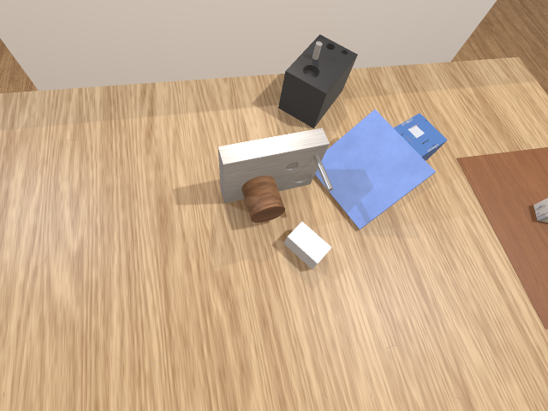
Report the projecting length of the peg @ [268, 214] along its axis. 4.6 centimetres
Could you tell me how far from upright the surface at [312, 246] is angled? 90°
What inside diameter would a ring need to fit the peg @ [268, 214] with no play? 4.7 centimetres
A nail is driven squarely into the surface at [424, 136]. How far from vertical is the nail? 0°
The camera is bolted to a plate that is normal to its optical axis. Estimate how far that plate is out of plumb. 64°
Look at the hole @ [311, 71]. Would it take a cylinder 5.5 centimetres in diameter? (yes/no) no
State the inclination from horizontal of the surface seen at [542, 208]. 90°
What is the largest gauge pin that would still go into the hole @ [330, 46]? 1.5 centimetres
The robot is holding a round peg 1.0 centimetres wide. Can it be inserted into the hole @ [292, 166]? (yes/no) yes
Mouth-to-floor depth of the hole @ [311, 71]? 0.9 centimetres
